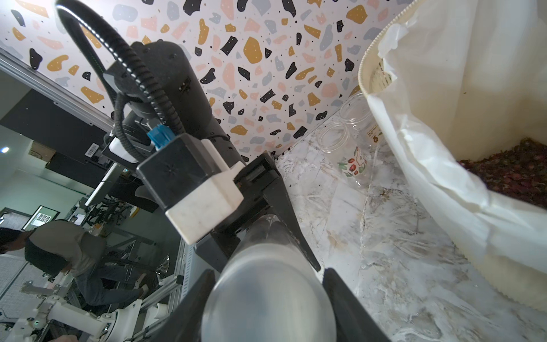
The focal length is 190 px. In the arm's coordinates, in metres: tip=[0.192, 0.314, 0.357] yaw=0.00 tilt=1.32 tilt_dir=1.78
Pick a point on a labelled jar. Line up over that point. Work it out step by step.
Labelled jar: pixel (344, 153)
Going straight down, the gripper lands at: (270, 279)
Error right in the picture ≈ 0.025 m
Error up in the picture ≈ 0.258 m
Picture right, in the arm's axes = (cos(yaw), sin(yaw)) = (cos(0.00), sin(0.00)) = (1.000, 0.000)
Picture up, in the arm's axes = (-sin(yaw), cos(yaw)) = (0.000, 1.000)
Move = error right * picture right + error up * picture up = 0.025 * (1.000, 0.000) + 0.258 * (0.000, 1.000) = (0.025, 0.258) m
New position = tip + move = (0.192, 0.314) + (0.025, 0.258) = (0.217, 0.572) m
Length of the move = sqrt(0.025^2 + 0.258^2) = 0.259 m
Lined up before moving (within 0.02 m)? 0.259 >= 0.02, so no
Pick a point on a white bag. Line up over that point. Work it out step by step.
White bag: pixel (458, 56)
Going straight down, the gripper lands at: (270, 279)
Error right in the picture ≈ 0.187 m
Error up in the picture ≈ 0.208 m
Picture right, in the arm's axes = (cos(yaw), sin(yaw)) = (cos(0.00), sin(0.00)) = (1.000, 0.000)
Picture up, in the arm's axes = (-sin(yaw), cos(yaw)) = (0.000, 1.000)
Move = error right * picture right + error up * picture up = 0.187 * (1.000, 0.000) + 0.208 * (0.000, 1.000) = (0.187, 0.208) m
New position = tip + move = (0.192, 0.314) + (0.187, 0.208) = (0.379, 0.522) m
Length of the move = sqrt(0.187^2 + 0.208^2) = 0.280 m
Lined up before moving (within 0.02 m)? 0.280 >= 0.02, so no
